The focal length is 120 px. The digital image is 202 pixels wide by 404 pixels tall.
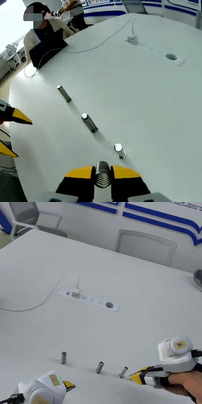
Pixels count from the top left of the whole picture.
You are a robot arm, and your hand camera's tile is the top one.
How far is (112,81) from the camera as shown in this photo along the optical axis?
1.037 feet

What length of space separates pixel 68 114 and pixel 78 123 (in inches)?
1.77

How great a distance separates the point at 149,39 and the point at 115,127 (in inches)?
16.52

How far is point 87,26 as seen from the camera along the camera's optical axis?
2218 mm

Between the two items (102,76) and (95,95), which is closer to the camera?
(95,95)

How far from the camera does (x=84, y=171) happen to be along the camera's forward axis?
0.286 feet

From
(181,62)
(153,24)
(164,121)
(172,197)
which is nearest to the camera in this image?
(172,197)

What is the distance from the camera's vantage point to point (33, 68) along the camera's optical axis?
0.58 m

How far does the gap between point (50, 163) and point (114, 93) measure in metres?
0.23

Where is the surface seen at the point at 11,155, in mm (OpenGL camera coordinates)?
(-163, -93, -148)

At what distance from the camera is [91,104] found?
28.6 cm

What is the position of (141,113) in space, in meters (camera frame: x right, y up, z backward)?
(0.085, -0.025, -0.235)

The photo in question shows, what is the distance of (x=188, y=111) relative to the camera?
0.20 metres

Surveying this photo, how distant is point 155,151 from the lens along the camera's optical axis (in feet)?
0.59

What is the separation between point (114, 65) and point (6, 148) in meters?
0.36

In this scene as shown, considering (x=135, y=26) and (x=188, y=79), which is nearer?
(x=188, y=79)

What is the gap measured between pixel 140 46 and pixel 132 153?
390mm

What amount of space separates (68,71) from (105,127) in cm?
27.7

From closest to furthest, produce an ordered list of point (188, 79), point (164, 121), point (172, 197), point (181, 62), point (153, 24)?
1. point (172, 197)
2. point (164, 121)
3. point (188, 79)
4. point (181, 62)
5. point (153, 24)

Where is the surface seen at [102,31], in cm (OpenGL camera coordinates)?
(1.0, 42.2, -61.6)

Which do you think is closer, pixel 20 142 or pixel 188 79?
pixel 188 79

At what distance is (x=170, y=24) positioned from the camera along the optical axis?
53.9 centimetres

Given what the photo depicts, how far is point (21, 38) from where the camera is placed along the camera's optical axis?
9.476 feet
